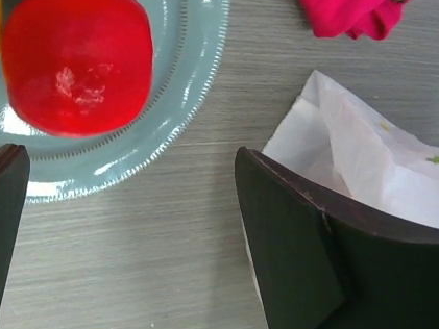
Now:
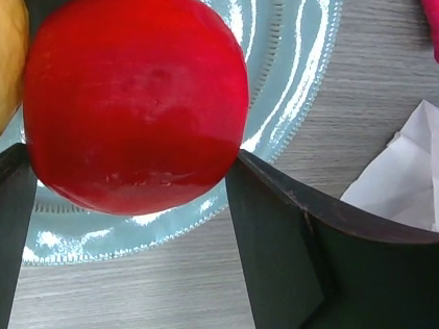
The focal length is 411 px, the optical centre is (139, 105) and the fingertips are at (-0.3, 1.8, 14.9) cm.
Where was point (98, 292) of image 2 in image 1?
[67, 240]
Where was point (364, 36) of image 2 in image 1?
[258, 19]
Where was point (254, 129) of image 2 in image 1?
[179, 91]
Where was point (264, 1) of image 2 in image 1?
out of view
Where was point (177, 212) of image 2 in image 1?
[126, 162]
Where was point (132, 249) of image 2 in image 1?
[90, 190]
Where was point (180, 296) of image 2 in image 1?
[137, 245]
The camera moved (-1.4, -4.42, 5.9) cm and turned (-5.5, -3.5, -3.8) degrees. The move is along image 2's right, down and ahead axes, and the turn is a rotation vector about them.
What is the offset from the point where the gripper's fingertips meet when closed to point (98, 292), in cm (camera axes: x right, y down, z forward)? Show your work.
Same point in image 1: (67, 240)
Lens distortion: small
With the camera's turn undone = (67, 240) rotated by (5.5, 3.5, 3.8) degrees = (87, 192)
Parallax in y = 192 - 292 = -100 px
Pixels from centre = 192 - 105 = 87 px
Depth = (focal length * move down - pixels from centre * move ahead) / parallax = (411 * (-4.42) - 87 * 5.9) / (-100) = (-1816.62 - 513.3) / (-100) = -2329.92 / (-100) = 23.3 cm
Right of the camera = (x - centre x) * depth / focal length = (98 - 139) * 23.3 / 411 = -2.3 cm
Down from the camera = (y - centre y) * depth / focal length = (292 - 105) * 23.3 / 411 = 10.6 cm
Offset = (right, down, depth) - fingertips = (-2.3, 10.6, 23.3) - (-0.3, 1.8, 14.9) = (-2.0, 8.8, 8.4) cm
Between the fingers? no
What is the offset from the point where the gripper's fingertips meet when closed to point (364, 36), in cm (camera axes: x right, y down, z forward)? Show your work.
Same point in image 1: (258, 19)
Lens distortion: small
With the camera's turn undone = (258, 19) rotated by (5.5, 3.5, 3.8) degrees = (296, -16)
Parallax in x = 296 - 364 = -68 px
Pixels from centre = 296 - 139 = 157 px
Depth = (focal length * move right - pixels from centre * move ahead) / parallax = (411 * (-1.4) - 157 * 5.9) / (-68) = (-575.4 - 926.3) / (-68) = -1501.7 / (-68) = 22.1 cm
Right of the camera = (x - centre x) * depth / focal length = (364 - 139) * 22.1 / 411 = 12.1 cm
Down from the camera = (y - centre y) * depth / focal length = (36 - 105) * 22.1 / 411 = -3.7 cm
Offset = (right, down, depth) - fingertips = (12.1, -3.7, 22.1) - (-0.3, 1.8, 14.9) = (12.4, -5.5, 7.2) cm
Between the fingers? no
